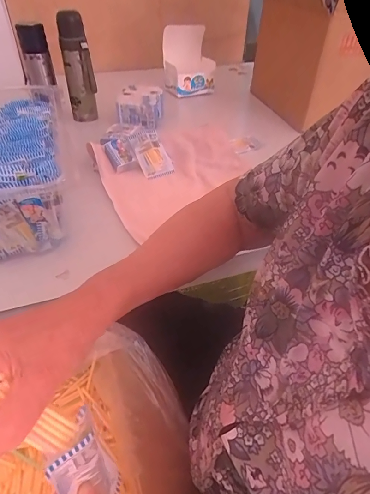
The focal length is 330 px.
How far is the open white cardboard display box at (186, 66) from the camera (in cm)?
106.8
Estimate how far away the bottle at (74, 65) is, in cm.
85.4
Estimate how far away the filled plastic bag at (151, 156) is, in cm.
70.1
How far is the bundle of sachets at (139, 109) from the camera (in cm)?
91.1
